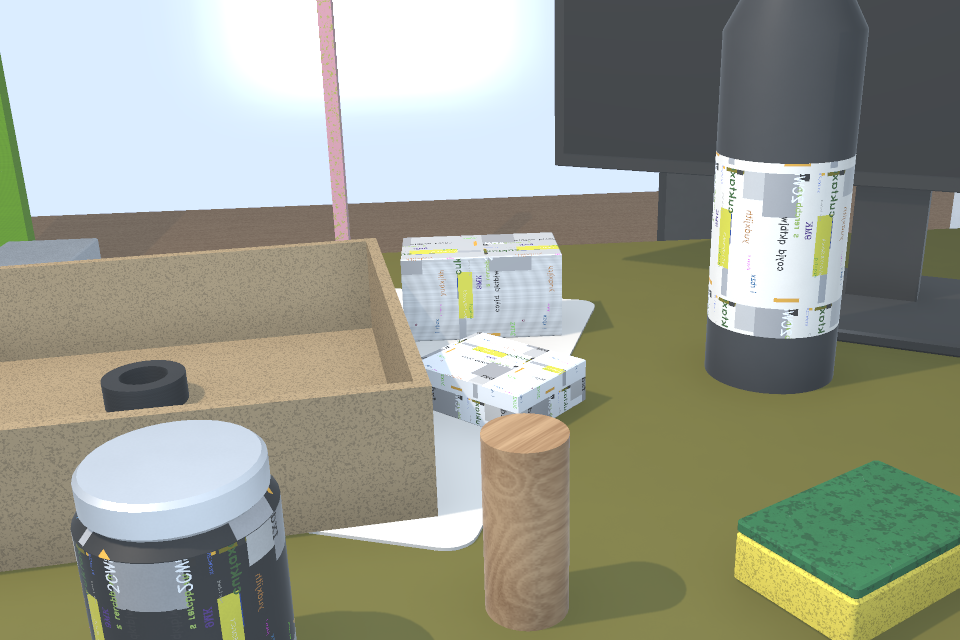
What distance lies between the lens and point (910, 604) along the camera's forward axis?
16.57 inches

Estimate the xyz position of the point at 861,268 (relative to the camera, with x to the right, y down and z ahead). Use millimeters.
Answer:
(314, -42, 800)

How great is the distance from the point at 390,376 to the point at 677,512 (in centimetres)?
21.5

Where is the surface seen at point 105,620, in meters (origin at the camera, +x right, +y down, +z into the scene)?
(-0.133, 0.107, 0.346)

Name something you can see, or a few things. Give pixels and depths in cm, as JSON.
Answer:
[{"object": "box", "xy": [502, 379], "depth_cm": 60.8}]

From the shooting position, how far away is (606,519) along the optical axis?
509mm

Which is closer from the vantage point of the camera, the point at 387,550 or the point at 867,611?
the point at 867,611

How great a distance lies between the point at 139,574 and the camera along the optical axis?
333 mm

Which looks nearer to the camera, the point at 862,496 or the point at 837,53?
the point at 862,496

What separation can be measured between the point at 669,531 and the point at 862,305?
0.377m

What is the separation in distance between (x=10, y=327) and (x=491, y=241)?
37.0 cm

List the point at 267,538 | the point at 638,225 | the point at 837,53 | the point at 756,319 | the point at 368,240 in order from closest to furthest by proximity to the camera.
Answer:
the point at 267,538 → the point at 837,53 → the point at 756,319 → the point at 368,240 → the point at 638,225

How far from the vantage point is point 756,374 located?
0.651 metres

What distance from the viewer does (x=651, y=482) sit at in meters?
0.544

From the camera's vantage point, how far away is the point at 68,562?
1.578ft

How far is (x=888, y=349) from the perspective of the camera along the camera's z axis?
2.364 feet

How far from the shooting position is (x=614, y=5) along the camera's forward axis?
817 millimetres

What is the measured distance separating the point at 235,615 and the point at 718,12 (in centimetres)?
62.3
